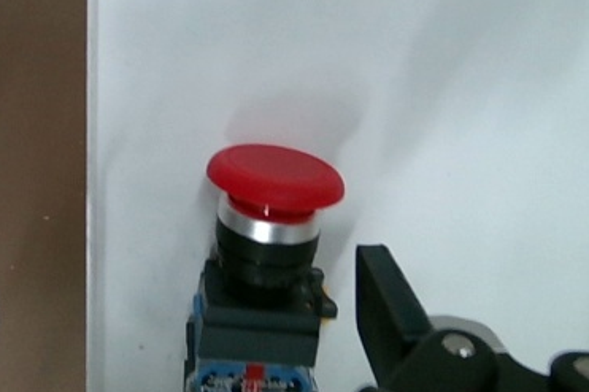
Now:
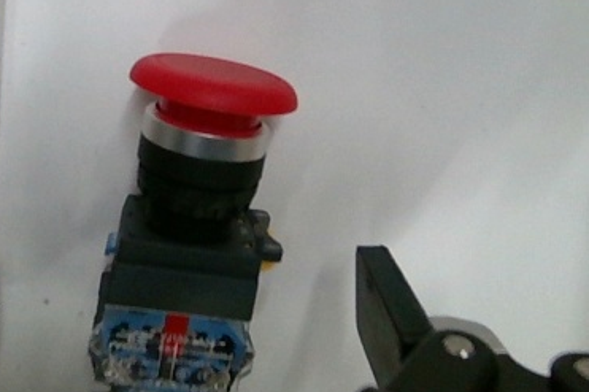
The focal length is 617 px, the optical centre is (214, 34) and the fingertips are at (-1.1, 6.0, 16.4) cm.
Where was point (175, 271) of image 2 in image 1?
[251, 330]
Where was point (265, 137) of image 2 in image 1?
[318, 217]
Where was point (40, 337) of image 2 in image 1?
[137, 377]
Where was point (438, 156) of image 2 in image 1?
[463, 214]
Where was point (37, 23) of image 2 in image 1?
[125, 125]
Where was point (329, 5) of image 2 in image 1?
[364, 93]
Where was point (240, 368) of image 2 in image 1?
out of view
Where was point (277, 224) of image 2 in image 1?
[327, 275]
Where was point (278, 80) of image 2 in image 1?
[325, 168]
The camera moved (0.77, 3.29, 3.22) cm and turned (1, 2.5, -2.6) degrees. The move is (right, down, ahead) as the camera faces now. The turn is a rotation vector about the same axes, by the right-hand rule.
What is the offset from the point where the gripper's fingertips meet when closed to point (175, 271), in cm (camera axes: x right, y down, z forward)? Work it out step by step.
In image 1: (251, 330)
Lens distortion: small
Without the rotation = (251, 330) rotated by (-1, -2.5, 2.6) degrees = (210, 344)
Disparity in y = 344 - 271 = 73 px
Pixels from centre = 344 - 34 = 310 px
Depth = (focal length * move down - pixels from centre * move ahead) / disparity = (617 * 3.29 - 310 * 3.22) / 73 = (2029.93 - 998.2) / 73 = 1031.73 / 73 = 14.1 cm
Right of the camera = (x - centre x) * depth / focal length = (175 - 214) * 14.1 / 617 = -0.9 cm
Down from the camera = (y - centre y) * depth / focal length = (271 - 34) * 14.1 / 617 = 5.4 cm
Offset = (right, down, depth) - fingertips = (-0.9, 5.4, 14.1) - (-1.1, 6.0, 16.4) = (0.2, -0.6, -2.3) cm
Is that point where the fingertips would close? yes
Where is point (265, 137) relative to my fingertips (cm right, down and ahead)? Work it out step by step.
In image 1: (318, 217)
Lens distortion: small
Without the rotation = (318, 217) rotated by (-1, -2.5, 2.6) degrees = (282, 232)
Disparity in y = 232 - 137 = 95 px
Pixels from centre = 232 - 34 = 198 px
Depth = (focal length * move down - pixels from centre * move ahead) / disparity = (617 * 3.29 - 198 * 3.22) / 95 = (2029.93 - 637.56) / 95 = 1392.37 / 95 = 14.7 cm
Right of the camera = (x - centre x) * depth / focal length = (265 - 214) * 14.7 / 617 = 1.2 cm
Down from the camera = (y - centre y) * depth / focal length = (137 - 34) * 14.7 / 617 = 2.5 cm
Offset = (right, down, depth) - fingertips = (1.2, 2.5, 14.7) - (-1.1, 6.0, 16.4) = (2.3, -3.5, -1.7) cm
Is that point where the fingertips would close? no
